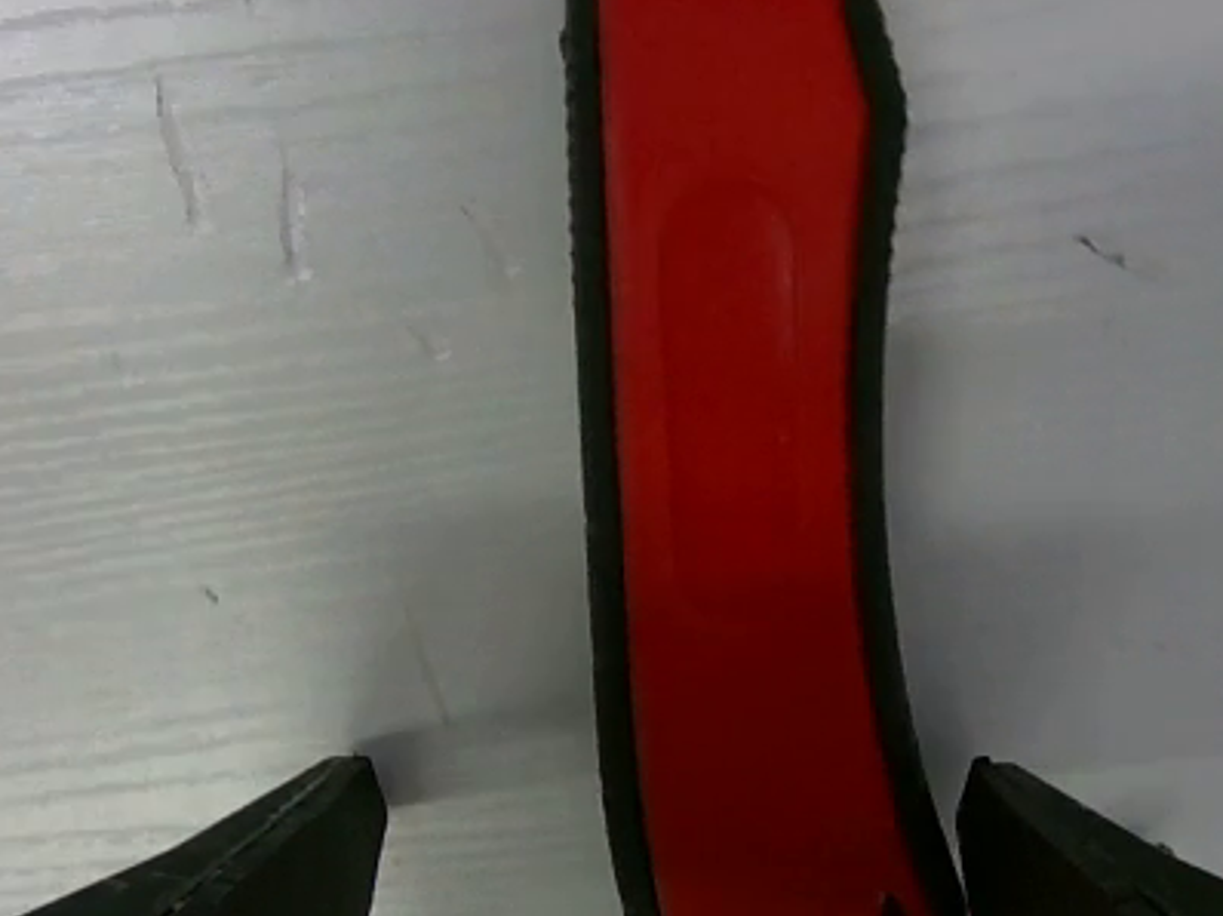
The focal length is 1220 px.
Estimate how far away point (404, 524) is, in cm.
14.1
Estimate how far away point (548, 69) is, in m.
0.124
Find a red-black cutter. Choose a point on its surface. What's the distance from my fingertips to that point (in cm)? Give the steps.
Where the fingertips would meet: at (662, 785), depth ≈ 14.9 cm
Red-black cutter: at (739, 99), depth ≈ 11.2 cm
Forward = object depth − fingertip depth = 11.2 − 14.9 = -3.7 cm
Right of the fingertips ≈ 0.7 cm
Down from the fingertips ≈ -6.9 cm
Straight-line distance = √(forward² + right² + down²) = √((-3.7)² + 0.7² + (-6.9)²) = 7.9 cm
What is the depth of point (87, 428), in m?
0.135
